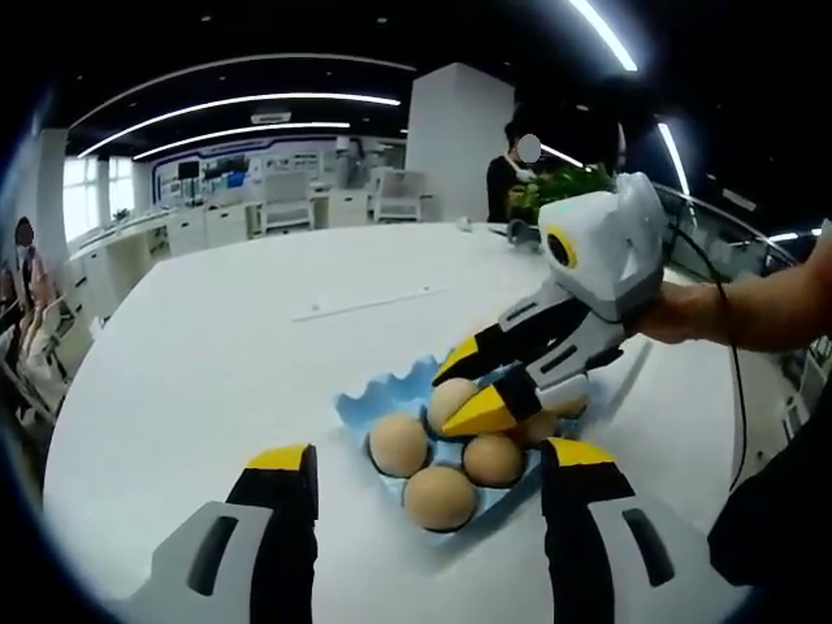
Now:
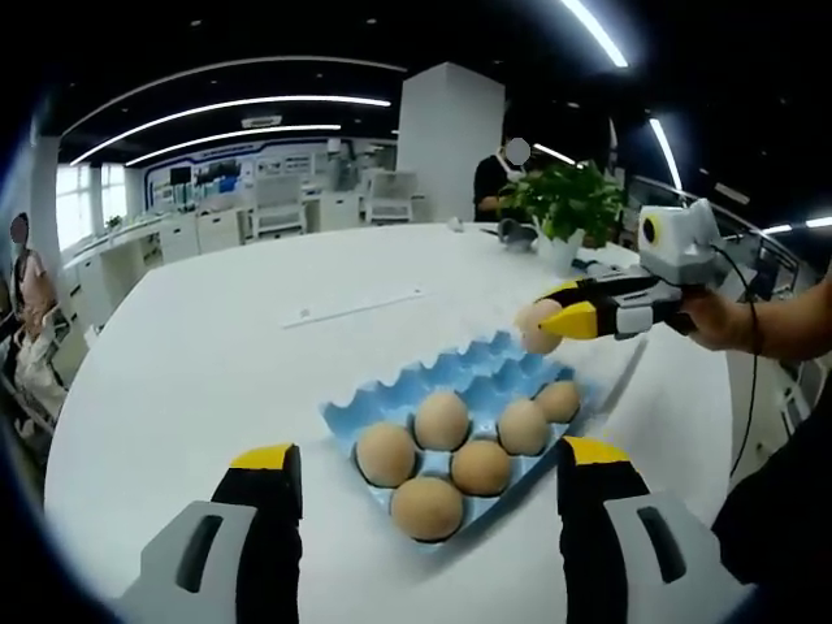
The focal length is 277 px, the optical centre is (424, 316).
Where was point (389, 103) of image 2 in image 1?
[398, 102]
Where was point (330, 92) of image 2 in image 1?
[340, 90]
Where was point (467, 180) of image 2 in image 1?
[477, 180]
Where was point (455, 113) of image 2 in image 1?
[465, 114]
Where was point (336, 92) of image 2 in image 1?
[345, 91]
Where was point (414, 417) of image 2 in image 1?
[426, 410]
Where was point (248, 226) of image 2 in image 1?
[257, 222]
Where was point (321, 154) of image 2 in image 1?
[330, 151]
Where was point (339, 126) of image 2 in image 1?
[348, 124]
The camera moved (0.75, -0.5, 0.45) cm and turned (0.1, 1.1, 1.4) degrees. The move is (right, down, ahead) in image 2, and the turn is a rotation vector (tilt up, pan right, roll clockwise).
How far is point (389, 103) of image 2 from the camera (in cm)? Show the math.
In image 1: (398, 102)
Lens distortion: too large to triangulate
Estimated depth ≈ 418.7 cm
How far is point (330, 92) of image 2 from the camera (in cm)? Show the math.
In image 1: (340, 90)
Lens distortion: too large to triangulate
Estimated depth ≈ 350.0 cm
